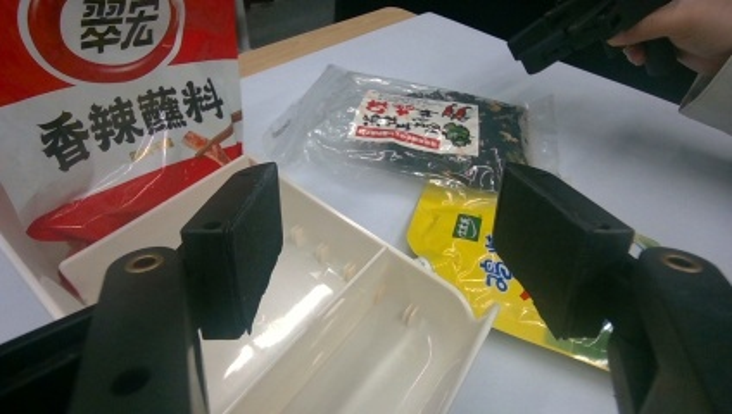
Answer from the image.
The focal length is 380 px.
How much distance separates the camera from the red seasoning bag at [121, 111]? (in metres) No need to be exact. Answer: 0.21
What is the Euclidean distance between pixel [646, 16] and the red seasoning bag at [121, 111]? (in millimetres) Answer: 405
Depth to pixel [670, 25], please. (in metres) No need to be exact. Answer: 0.32
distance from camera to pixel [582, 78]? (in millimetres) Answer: 531
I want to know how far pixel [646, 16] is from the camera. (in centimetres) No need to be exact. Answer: 32
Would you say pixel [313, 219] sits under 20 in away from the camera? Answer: Yes
